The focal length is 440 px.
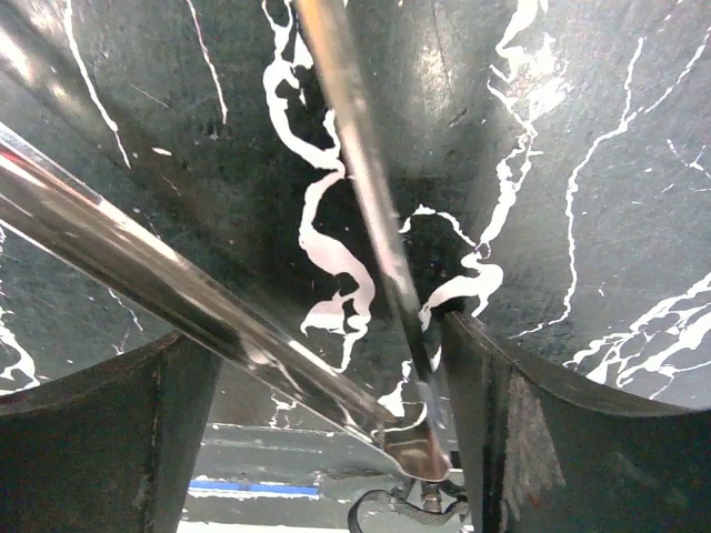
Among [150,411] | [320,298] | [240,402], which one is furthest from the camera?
[240,402]

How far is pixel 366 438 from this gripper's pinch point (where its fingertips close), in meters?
0.07

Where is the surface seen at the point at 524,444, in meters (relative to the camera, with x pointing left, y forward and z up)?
(-0.032, 0.081, -0.033)

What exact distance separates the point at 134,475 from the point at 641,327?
6.34 inches

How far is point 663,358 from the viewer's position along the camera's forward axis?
0.17 meters

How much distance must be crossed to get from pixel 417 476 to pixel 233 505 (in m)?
0.12

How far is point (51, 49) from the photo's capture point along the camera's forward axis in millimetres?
94

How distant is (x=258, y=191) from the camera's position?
4.62 inches

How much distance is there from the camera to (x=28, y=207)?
0.10 m

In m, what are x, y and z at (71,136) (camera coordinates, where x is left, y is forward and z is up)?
(0.070, 0.107, 0.033)

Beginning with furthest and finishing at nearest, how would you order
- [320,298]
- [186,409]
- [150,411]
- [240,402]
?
[240,402]
[320,298]
[186,409]
[150,411]

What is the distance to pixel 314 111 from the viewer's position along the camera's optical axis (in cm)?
10.3

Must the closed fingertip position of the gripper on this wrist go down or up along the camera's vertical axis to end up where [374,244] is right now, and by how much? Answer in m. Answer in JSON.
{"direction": "up", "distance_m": 0.024}

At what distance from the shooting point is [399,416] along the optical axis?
193 millimetres

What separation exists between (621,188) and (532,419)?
0.07m

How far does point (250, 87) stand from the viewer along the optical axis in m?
0.10

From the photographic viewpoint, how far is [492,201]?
119 mm

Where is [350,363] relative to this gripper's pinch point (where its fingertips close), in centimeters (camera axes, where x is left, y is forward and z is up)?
(-0.6, 1.8, -1.9)

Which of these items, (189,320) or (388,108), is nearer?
(388,108)

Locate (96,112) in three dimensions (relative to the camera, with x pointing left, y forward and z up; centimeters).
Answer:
(6.2, 10.3, 3.8)

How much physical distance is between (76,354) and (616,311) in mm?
197

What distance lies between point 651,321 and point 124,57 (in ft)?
0.58

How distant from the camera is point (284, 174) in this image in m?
0.11

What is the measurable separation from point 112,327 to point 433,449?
5.93 inches

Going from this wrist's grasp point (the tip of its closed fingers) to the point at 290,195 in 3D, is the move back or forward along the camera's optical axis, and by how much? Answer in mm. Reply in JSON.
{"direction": "back", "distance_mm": 31}

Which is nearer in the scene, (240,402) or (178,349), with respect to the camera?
(178,349)
